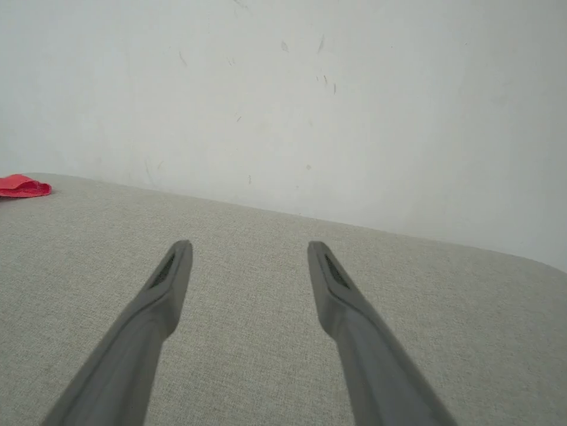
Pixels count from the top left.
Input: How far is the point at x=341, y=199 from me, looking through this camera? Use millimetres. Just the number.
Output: 628
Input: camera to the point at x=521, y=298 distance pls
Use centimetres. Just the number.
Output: 35.8
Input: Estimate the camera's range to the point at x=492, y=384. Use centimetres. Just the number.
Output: 24.5
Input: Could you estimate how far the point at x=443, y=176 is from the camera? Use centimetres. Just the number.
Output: 56.9
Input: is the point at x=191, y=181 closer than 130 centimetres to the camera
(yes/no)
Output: yes
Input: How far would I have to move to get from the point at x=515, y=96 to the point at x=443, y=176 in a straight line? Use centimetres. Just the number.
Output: 15.6
